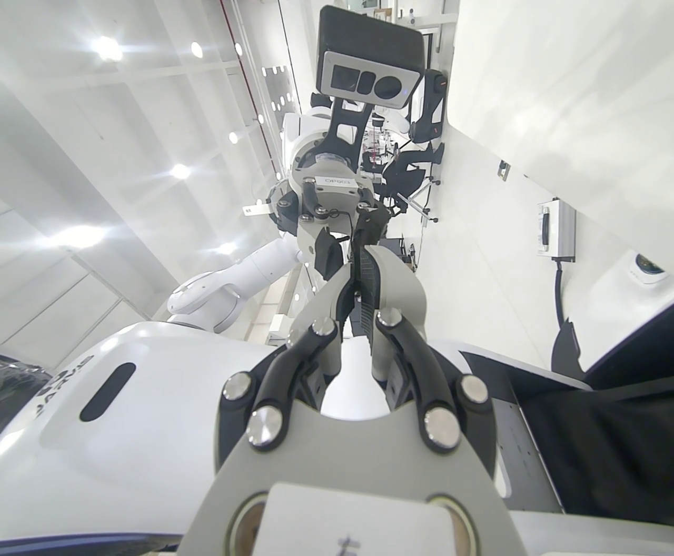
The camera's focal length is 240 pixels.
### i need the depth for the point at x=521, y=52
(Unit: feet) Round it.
1

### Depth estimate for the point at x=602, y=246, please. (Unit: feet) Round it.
3

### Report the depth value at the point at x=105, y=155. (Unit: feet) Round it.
12

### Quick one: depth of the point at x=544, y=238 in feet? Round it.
3

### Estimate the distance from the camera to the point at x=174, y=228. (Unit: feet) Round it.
16

